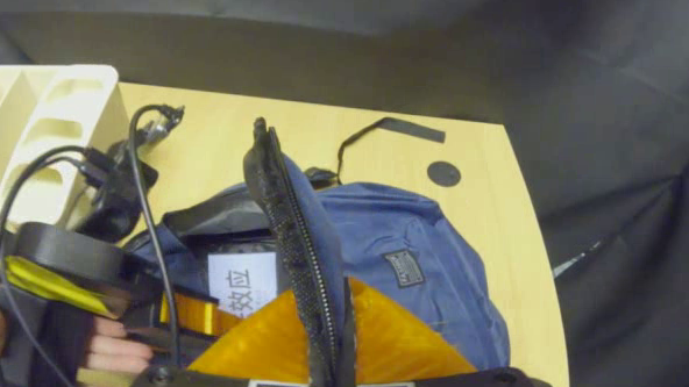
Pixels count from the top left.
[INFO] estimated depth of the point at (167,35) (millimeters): 574
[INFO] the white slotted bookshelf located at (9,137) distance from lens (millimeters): 398
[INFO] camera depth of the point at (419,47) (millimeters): 540
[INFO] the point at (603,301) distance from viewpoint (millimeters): 767
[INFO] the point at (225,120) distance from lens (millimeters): 636
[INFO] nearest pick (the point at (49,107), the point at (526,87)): point at (49,107)
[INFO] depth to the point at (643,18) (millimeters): 402
